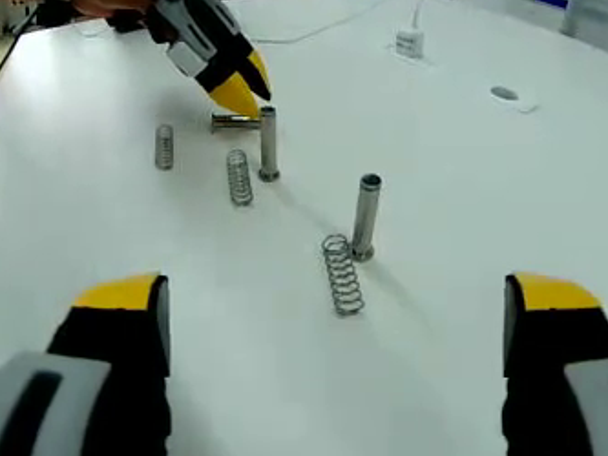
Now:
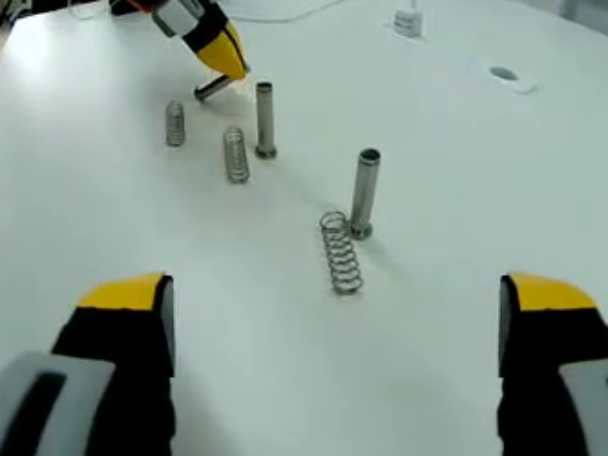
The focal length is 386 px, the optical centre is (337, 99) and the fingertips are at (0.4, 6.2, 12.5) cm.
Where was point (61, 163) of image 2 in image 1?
[67, 181]
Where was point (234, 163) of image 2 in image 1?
[237, 185]
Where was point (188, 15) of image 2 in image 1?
[197, 58]
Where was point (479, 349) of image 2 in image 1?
[479, 364]
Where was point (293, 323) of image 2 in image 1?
[294, 343]
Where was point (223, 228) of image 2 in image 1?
[226, 250]
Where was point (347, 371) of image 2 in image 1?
[348, 388]
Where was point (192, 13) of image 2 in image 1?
[201, 56]
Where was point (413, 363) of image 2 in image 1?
[414, 380]
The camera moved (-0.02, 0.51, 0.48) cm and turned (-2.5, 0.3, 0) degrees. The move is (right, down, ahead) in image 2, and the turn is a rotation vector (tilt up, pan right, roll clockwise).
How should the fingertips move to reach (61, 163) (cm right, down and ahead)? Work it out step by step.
Same point in image 1: (67, 181)
Lens distortion: too large to triangulate
Estimated depth ~ 24.3 cm
Right of the camera ~ -21.6 cm
Down from the camera ~ 5.0 cm
Offset = (right, down, depth) - fingertips = (-21.6, 5.0, 24.3) - (0.4, 6.2, 12.5) = (-22.0, -1.2, 11.8) cm
Between the fingers? no
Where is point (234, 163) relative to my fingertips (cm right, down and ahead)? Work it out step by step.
Same point in image 1: (237, 185)
Lens distortion: small
Without the rotation = (237, 185) rotated by (2.5, -0.3, 0) degrees = (236, 168)
Shift in y = 168 - 163 = 5 px, too small to triangulate
Estimated depth ~ 26.2 cm
Right of the camera ~ -7.2 cm
Down from the camera ~ 4.5 cm
Offset = (right, down, depth) - fingertips = (-7.2, 4.5, 26.2) - (0.4, 6.2, 12.5) = (-7.6, -1.7, 13.7) cm
Between the fingers? no
